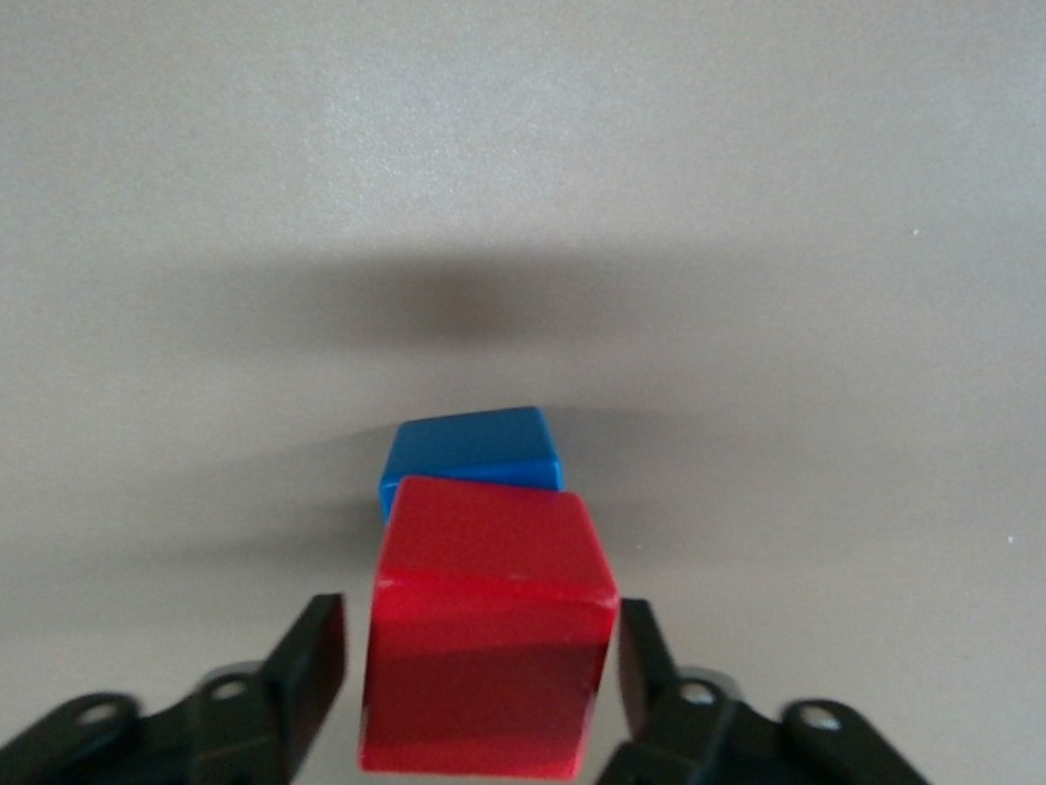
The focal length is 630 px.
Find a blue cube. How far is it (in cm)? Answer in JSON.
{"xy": [473, 455], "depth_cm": 18.1}
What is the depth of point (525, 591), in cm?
12.6
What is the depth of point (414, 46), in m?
0.183
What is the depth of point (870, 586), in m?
0.248
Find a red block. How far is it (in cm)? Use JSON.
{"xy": [486, 630], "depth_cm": 12.7}
